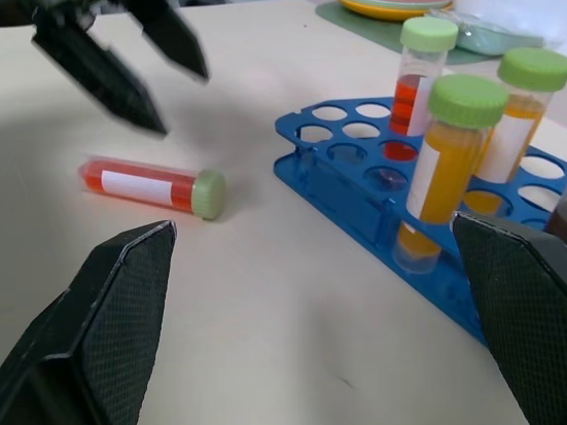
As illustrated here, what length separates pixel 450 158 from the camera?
8.05 inches

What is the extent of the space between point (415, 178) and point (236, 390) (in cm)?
14.5

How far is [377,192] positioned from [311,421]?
5.00 inches

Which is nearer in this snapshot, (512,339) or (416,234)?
(512,339)

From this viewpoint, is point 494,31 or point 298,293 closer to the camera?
point 298,293

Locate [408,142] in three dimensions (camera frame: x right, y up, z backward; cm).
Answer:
(8.8, 5.0, -28.9)

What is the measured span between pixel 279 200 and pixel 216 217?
0.049m

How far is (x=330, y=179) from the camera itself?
27.3cm

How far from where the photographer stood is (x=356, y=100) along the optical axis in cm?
33.6

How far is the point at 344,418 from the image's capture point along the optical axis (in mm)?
180

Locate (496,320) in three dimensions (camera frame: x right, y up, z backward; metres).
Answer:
(0.043, -0.022, -0.083)

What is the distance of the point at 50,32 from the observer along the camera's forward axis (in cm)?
19.6

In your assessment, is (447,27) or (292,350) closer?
(292,350)

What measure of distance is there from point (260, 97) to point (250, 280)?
24.5cm

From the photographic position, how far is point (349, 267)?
0.835 ft

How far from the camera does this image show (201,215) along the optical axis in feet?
0.909

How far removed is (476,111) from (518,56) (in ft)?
0.224

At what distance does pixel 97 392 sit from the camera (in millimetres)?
59

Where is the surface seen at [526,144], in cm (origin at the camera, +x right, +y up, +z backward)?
(14.6, 4.1, -24.6)

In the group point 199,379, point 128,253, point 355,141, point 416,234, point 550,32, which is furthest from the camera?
point 550,32

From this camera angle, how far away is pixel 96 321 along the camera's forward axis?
6.0cm

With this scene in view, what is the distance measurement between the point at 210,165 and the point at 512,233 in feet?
0.910

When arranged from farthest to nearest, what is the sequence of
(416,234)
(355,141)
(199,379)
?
(355,141)
(416,234)
(199,379)
